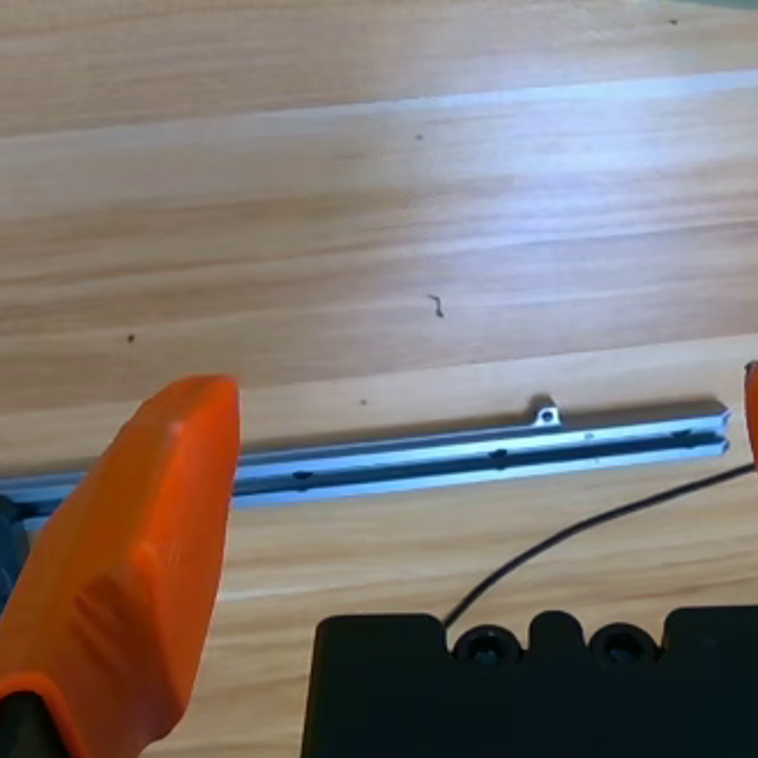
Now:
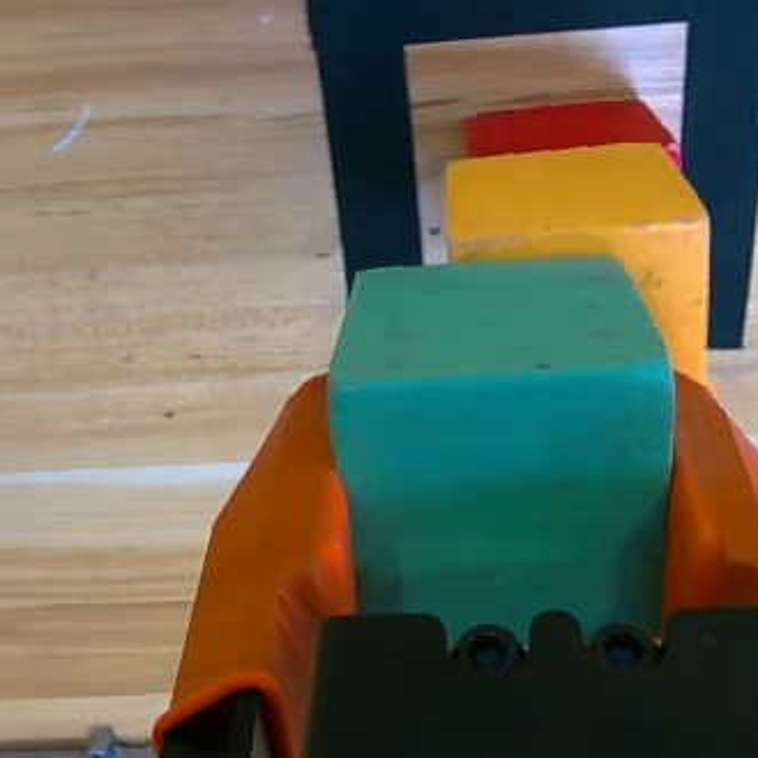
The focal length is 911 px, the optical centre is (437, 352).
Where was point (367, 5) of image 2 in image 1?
out of view
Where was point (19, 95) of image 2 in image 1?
out of view
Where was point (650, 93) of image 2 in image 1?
out of view
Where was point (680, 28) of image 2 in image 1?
out of view
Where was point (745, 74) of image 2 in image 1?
out of view
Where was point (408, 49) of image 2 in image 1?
out of view
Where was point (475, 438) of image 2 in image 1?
out of view
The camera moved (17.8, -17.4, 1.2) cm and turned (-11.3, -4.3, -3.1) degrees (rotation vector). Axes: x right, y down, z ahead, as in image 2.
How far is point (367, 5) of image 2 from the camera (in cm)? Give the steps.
Match in image 1: out of view, so can't triangulate
Depth by eye ≈ 19.7 cm
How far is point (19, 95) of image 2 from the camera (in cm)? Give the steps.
Match in image 1: out of view, so can't triangulate
Depth by eye ≈ 20.7 cm
